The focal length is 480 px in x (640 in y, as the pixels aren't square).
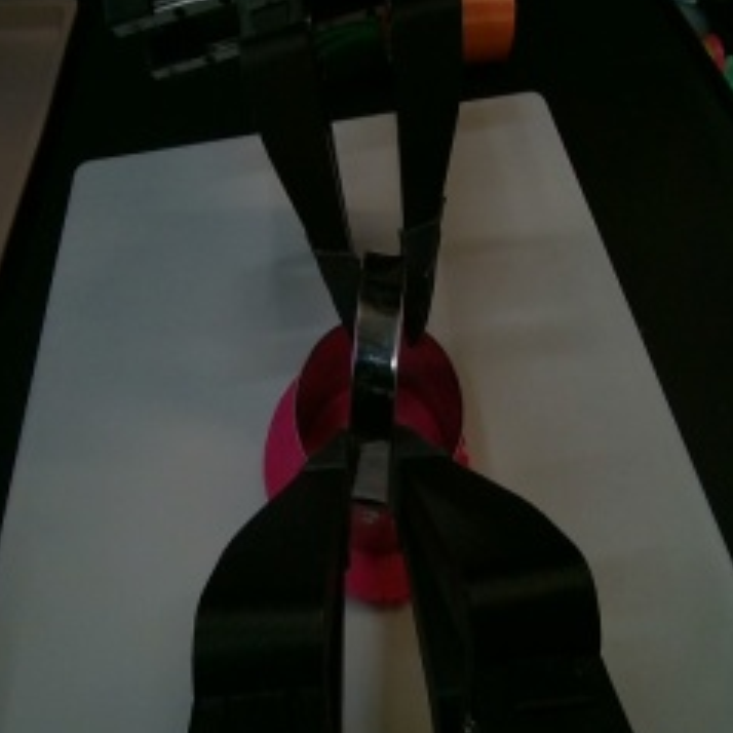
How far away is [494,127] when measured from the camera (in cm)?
26.7

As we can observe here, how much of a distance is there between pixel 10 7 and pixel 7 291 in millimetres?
184

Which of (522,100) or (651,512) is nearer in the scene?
(651,512)

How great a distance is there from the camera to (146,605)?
0.557 feet

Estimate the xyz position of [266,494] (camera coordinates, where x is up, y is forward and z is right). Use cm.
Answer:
(-3.7, 18.5, -3.9)

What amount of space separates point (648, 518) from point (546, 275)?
91mm

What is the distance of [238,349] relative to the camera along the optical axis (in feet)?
0.70

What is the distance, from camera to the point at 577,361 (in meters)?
0.21

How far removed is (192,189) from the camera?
25.1 cm

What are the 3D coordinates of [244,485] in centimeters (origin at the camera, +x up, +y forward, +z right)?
(-3.5, 18.7, -4.8)

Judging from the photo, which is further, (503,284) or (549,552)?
(503,284)

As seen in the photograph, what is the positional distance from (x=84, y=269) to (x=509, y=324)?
0.665ft

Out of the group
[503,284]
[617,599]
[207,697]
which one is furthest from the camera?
[503,284]

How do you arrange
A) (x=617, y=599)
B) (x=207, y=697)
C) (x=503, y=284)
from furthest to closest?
(x=503, y=284), (x=617, y=599), (x=207, y=697)

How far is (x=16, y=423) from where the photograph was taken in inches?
7.87

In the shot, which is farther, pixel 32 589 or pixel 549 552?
pixel 32 589

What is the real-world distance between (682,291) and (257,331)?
0.642 feet

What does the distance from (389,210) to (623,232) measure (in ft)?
0.38

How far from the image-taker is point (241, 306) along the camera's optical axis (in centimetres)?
22.1

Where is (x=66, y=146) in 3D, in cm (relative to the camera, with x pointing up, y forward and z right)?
(9.3, 26.7, -16.9)

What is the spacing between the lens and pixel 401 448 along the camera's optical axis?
0.13 meters

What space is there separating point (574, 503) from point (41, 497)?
20.8cm

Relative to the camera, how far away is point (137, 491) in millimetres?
187
